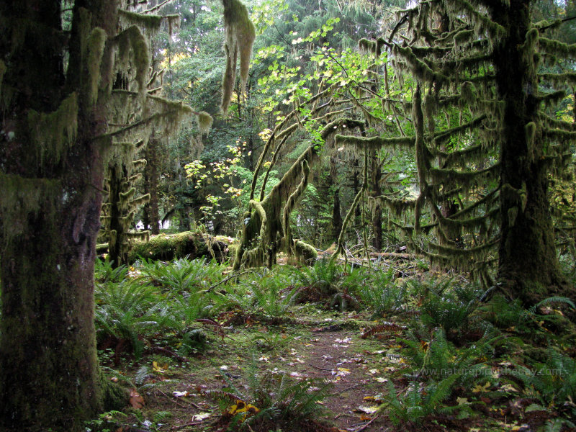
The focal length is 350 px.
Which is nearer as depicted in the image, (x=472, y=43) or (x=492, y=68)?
(x=472, y=43)

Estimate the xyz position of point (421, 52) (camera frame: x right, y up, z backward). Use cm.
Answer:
(227, 278, -599)

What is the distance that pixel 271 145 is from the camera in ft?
28.6

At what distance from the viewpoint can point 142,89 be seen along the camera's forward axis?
2846 mm

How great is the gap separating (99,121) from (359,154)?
530 cm

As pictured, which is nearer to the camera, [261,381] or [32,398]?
[32,398]

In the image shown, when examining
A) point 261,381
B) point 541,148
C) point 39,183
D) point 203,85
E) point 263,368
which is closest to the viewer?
point 39,183

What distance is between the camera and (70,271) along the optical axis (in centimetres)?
267

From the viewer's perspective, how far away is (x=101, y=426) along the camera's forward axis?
263 centimetres

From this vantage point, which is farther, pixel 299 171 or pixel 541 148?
pixel 299 171

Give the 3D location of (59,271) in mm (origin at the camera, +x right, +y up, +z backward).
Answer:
(-1687, -407, -2607)

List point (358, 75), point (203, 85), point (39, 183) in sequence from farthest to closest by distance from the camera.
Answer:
point (203, 85), point (358, 75), point (39, 183)

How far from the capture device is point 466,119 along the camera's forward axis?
7676 millimetres

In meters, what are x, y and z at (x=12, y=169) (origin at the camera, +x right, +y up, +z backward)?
(-1.96, 0.33, -2.51)

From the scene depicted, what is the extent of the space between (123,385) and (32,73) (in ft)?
9.11

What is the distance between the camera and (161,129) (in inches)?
116

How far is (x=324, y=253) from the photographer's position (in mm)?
10258

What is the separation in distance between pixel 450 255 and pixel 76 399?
5227 mm

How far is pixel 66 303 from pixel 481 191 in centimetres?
961

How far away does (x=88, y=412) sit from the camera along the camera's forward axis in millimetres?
2682

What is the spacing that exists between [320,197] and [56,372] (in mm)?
14581

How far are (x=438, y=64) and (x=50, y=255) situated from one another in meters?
5.96

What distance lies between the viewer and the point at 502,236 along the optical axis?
5.32 m
